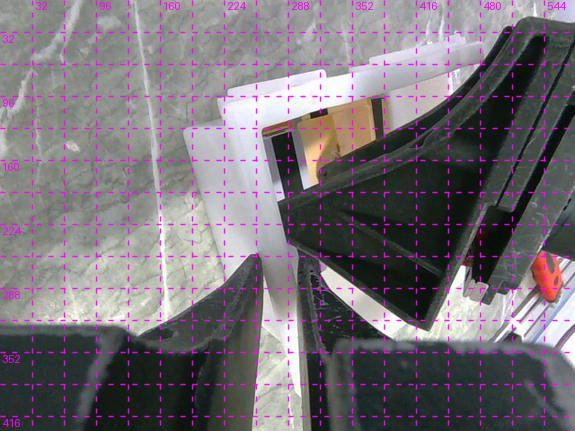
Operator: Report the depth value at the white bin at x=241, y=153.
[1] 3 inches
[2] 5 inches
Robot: [2] 5 inches
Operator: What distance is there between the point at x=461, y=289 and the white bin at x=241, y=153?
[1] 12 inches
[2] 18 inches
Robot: [1] 12 inches
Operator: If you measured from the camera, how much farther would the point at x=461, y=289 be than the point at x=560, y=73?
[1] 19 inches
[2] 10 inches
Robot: [2] 10 inches
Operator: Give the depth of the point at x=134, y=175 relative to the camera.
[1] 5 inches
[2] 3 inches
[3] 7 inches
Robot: [3] 7 inches
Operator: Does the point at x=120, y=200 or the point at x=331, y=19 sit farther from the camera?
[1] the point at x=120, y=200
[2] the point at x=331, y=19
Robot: [2] the point at x=331, y=19
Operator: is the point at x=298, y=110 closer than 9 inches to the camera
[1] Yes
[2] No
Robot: [1] Yes
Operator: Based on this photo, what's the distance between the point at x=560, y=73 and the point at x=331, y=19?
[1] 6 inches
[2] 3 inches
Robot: [1] 6 inches
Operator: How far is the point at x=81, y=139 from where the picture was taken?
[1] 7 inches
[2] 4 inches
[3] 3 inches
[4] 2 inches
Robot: [1] 7 inches
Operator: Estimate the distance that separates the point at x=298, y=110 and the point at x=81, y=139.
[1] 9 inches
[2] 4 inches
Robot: [2] 4 inches
